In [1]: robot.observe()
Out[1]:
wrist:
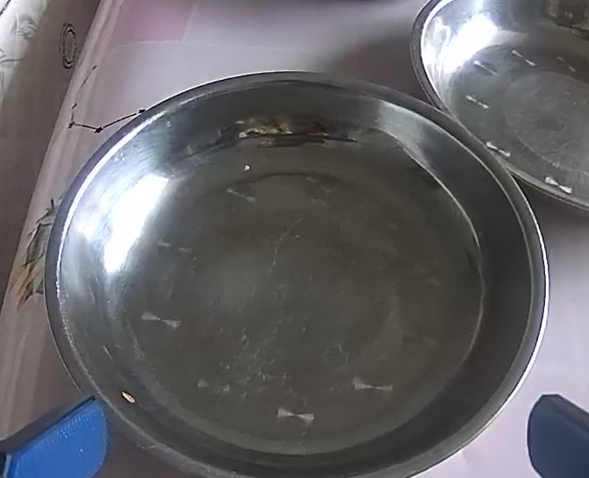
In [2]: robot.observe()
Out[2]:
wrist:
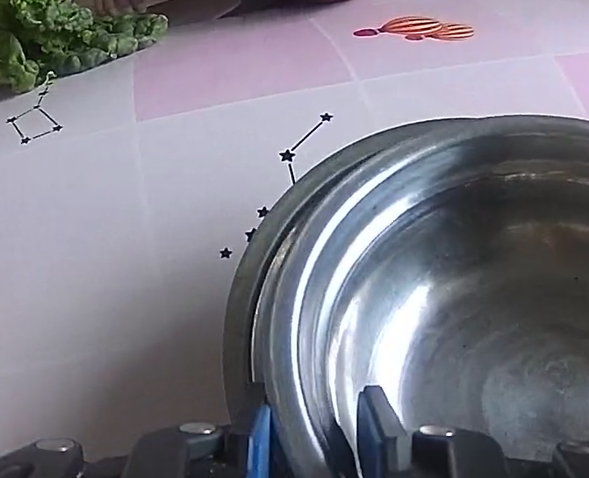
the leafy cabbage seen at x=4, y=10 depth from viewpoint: 12.9in
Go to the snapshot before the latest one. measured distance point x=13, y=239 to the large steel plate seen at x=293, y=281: 11.6in
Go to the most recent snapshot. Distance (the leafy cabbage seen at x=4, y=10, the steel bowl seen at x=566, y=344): 12.9in
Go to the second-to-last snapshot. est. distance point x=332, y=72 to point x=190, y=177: 4.6in
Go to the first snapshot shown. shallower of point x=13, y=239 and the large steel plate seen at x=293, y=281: The large steel plate seen at x=293, y=281
